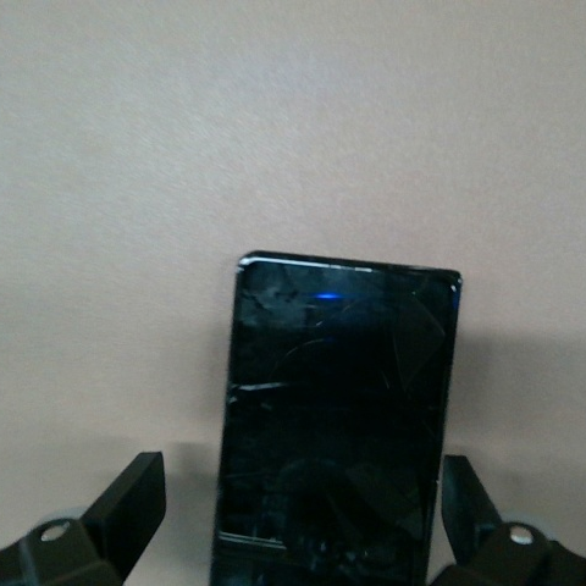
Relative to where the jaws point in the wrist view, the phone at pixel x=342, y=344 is 4.8 centimetres up.
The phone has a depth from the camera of 14.0 centimetres.
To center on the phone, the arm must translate right.
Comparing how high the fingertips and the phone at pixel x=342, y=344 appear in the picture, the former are lower.
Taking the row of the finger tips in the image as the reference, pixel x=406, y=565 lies below it.
